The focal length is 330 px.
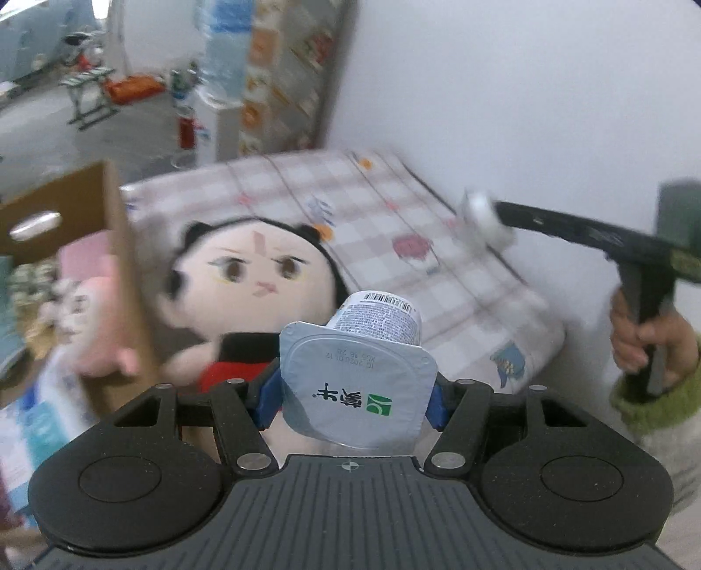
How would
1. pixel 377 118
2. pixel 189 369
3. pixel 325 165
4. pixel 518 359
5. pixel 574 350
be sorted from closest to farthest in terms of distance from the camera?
pixel 189 369 < pixel 518 359 < pixel 574 350 < pixel 325 165 < pixel 377 118

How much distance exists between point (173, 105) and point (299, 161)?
159.4 cm

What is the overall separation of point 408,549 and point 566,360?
0.537 m

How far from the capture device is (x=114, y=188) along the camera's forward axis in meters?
0.263

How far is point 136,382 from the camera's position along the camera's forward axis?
0.260m

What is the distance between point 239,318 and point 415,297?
0.232 meters

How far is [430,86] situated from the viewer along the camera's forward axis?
0.512 meters

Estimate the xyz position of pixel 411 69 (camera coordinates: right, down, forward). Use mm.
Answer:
(114, -424, 526)

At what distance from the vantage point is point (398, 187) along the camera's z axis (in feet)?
1.822

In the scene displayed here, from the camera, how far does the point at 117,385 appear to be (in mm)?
251

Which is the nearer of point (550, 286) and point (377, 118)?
point (550, 286)

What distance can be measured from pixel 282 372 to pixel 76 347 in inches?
9.12

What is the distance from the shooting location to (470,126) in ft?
1.575

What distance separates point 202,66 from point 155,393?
1067 millimetres

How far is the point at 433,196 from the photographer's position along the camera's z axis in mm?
568

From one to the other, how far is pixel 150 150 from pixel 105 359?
4.415 feet

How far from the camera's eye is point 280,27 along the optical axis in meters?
0.517

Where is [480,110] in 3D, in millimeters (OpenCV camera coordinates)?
(210, -293, 454)

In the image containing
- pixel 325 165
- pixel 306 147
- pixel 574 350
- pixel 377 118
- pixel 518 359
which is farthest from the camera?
pixel 306 147

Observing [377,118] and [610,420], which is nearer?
[610,420]

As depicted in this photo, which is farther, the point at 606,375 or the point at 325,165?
the point at 325,165

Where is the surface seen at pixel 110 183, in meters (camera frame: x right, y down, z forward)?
(-0.257, -0.112, 0.267)

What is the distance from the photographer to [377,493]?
0.052 m
